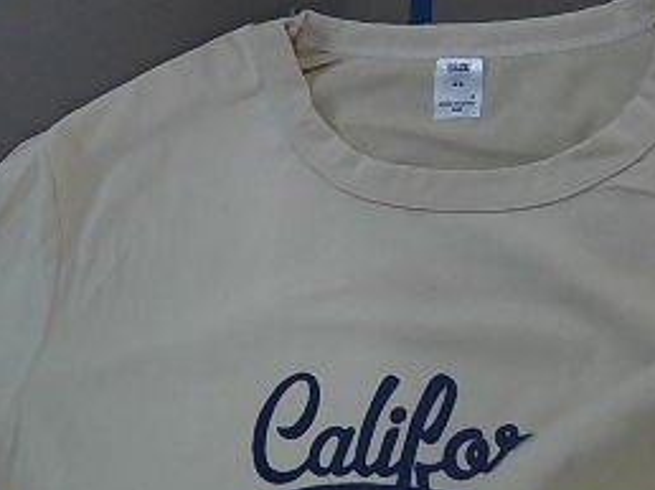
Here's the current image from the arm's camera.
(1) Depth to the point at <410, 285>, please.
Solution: About 49.4 cm.
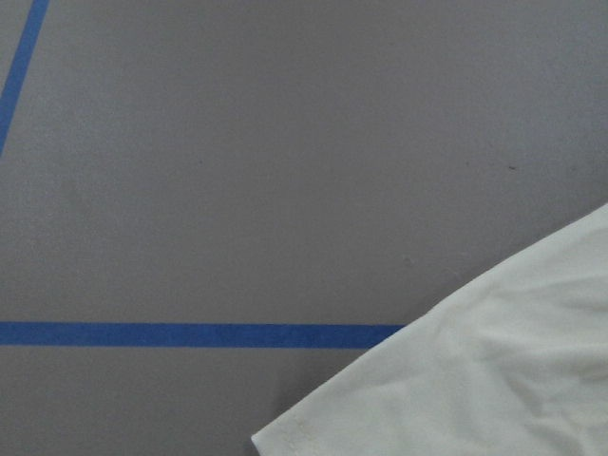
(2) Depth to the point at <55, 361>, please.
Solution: About 18.6 cm.
